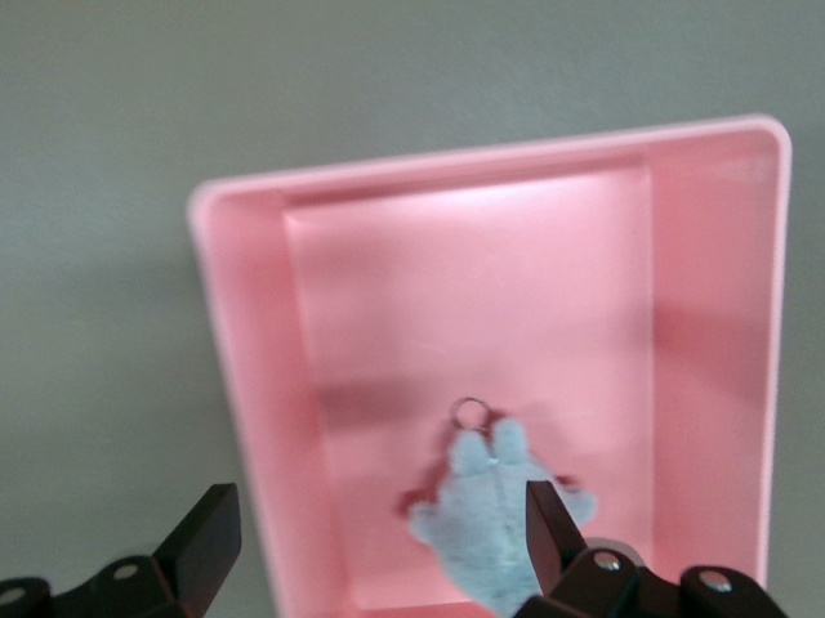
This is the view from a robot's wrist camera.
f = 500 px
Judging by the camera image, is 'the gripper is not to the right of the blue-grey plush toy' true or false?

true

If the camera pans right, does the pink bin at (585,283) leave the frame later or earlier than whatever is at the centre right now?

later

